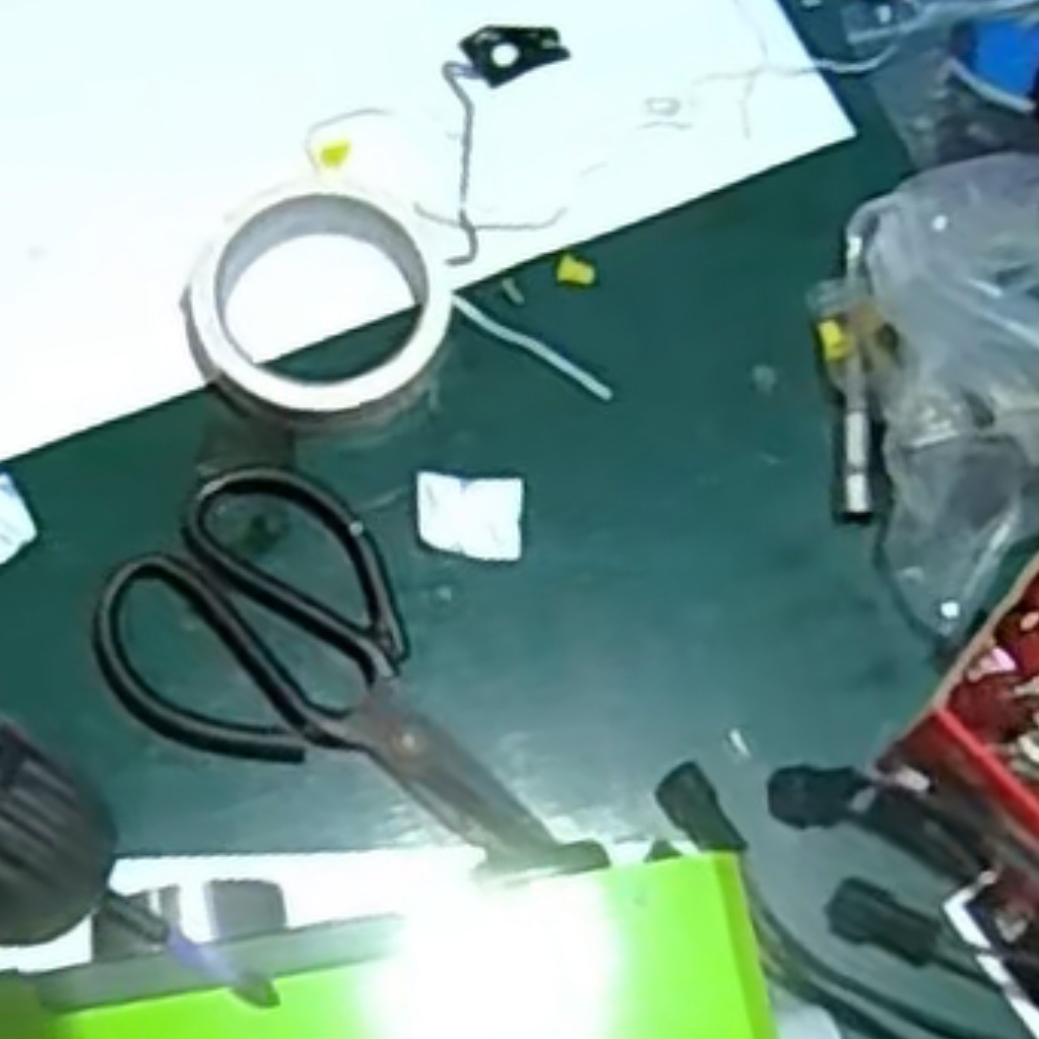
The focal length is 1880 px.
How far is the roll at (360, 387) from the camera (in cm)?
71.3
